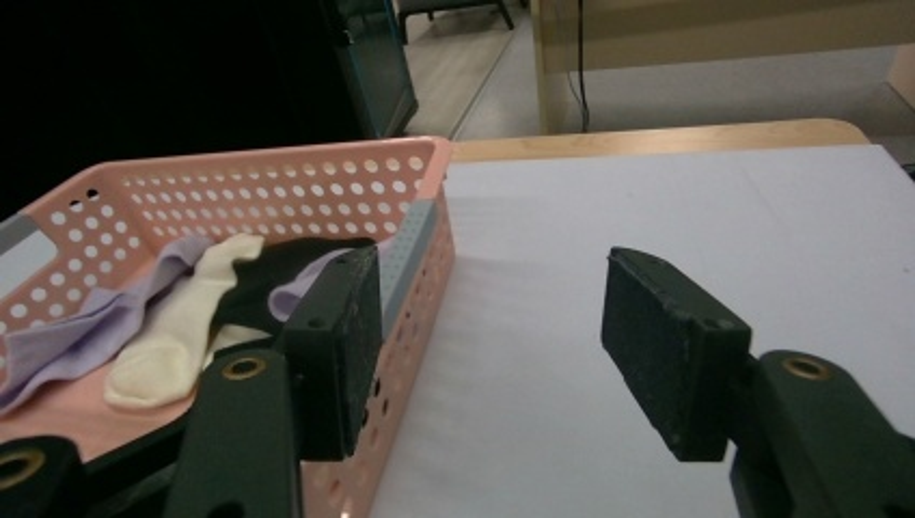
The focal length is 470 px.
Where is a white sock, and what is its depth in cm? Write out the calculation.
Location: (154, 374)
Opposite edges: (138, 406), (220, 242)
Size in the image = sqrt((220 - 138)^2 + (406 - 242)^2) = 183 px
Real size ≈ 11.6 cm
Depth = focal length * real size / size in the image = 470 * 11.6 / 183 = 29.8 cm
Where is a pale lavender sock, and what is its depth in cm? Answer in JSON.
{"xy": [55, 350], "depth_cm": 29.7}
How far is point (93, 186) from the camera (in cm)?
34.7
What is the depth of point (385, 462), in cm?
21.5
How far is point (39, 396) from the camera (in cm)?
29.0
